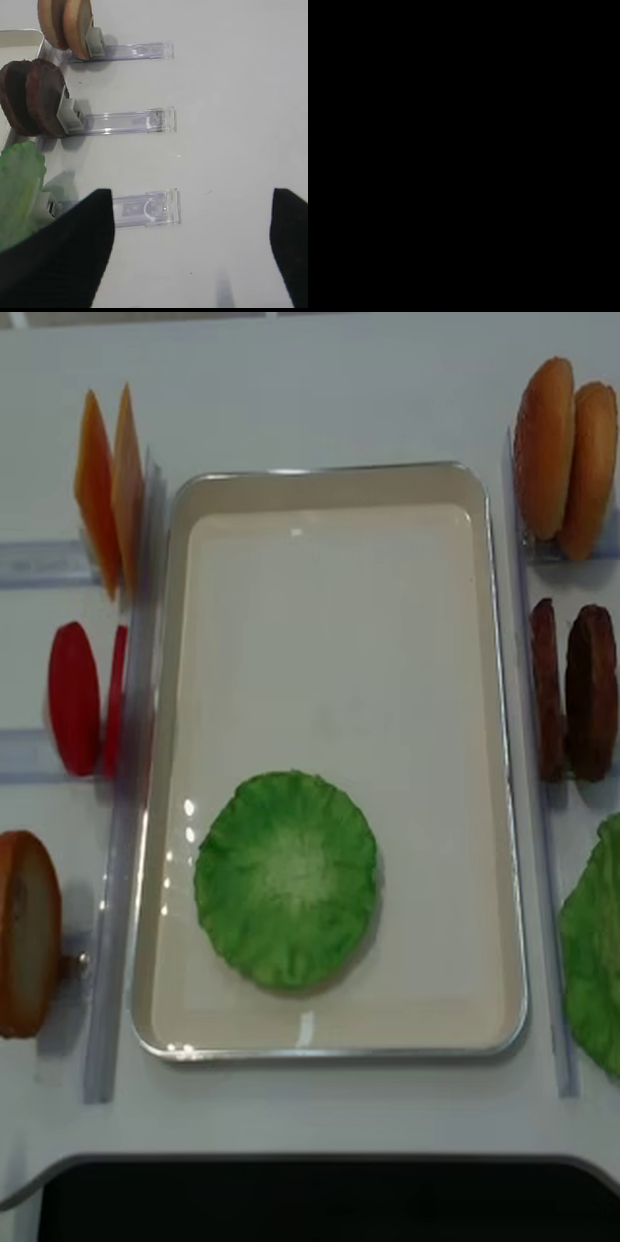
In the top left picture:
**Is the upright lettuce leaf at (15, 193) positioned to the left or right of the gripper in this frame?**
Left.

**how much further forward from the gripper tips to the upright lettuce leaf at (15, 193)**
0.128 m.

